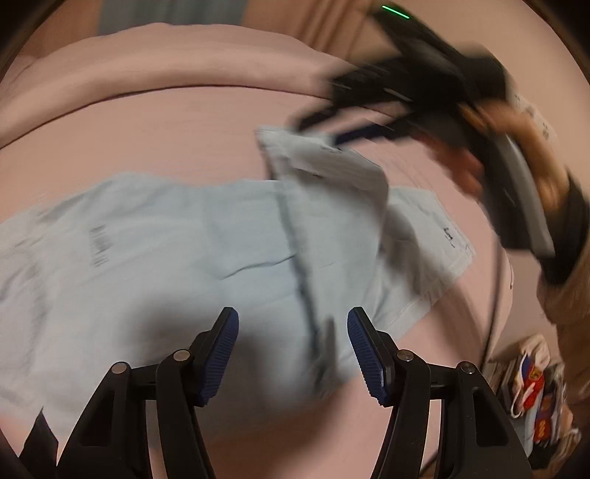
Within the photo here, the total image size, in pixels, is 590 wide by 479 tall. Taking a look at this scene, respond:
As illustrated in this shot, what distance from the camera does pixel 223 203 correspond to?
0.648ft

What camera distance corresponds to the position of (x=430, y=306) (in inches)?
8.47

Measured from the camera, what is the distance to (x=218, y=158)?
23.2cm

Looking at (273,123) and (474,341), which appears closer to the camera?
(474,341)

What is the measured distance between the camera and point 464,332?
217 millimetres

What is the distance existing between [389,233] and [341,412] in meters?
0.20

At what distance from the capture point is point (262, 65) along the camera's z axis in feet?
1.08

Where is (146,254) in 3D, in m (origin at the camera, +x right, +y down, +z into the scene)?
(-0.109, 0.004, 0.146)

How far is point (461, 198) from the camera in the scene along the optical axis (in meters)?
0.45

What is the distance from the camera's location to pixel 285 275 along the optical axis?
179 mm

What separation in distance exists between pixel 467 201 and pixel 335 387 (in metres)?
0.60

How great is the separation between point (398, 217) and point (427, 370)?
252mm

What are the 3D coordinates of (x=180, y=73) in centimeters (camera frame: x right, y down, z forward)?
(-18.9, -30.1, 26.4)

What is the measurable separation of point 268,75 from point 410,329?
0.47m

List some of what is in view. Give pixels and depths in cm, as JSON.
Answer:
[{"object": "pink bed", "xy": [148, 139], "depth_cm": 21.4}]

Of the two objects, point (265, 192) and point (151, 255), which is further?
point (265, 192)

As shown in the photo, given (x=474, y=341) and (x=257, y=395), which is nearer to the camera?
(x=257, y=395)

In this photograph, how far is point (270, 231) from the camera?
19.7 centimetres
